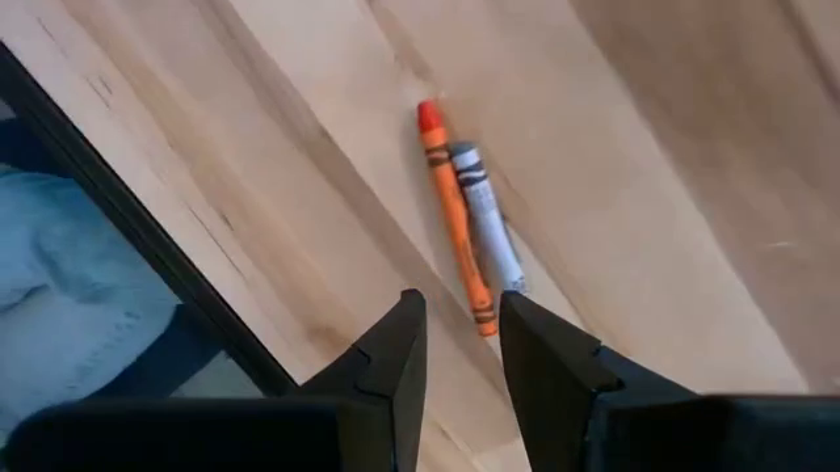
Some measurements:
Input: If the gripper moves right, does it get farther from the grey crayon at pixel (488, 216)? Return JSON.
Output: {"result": false}
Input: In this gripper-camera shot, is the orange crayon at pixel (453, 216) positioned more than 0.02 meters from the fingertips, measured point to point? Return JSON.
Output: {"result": true}
